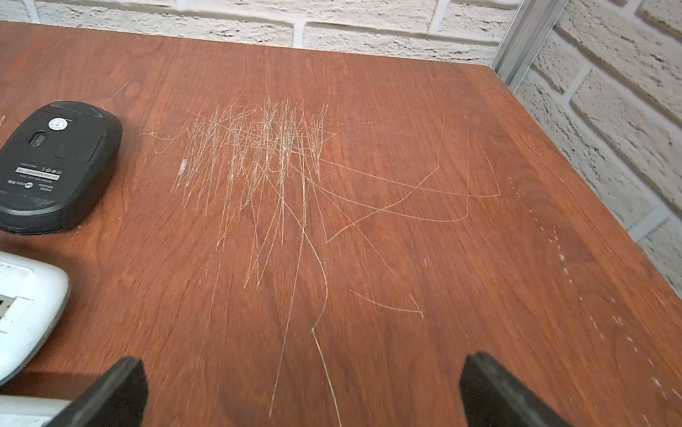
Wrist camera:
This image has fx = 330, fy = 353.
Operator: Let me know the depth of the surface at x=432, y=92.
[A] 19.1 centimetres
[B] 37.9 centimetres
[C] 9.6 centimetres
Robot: B
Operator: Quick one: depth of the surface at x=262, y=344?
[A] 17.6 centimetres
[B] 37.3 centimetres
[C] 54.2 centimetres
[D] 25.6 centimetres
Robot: A
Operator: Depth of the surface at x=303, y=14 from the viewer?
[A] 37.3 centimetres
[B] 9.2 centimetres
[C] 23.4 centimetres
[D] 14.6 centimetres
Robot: A
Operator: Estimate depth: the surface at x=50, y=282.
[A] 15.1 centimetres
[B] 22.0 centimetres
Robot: A
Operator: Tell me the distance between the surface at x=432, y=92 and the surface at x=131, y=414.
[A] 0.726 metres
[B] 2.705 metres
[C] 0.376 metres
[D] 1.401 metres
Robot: C
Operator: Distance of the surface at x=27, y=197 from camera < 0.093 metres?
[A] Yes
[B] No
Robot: B
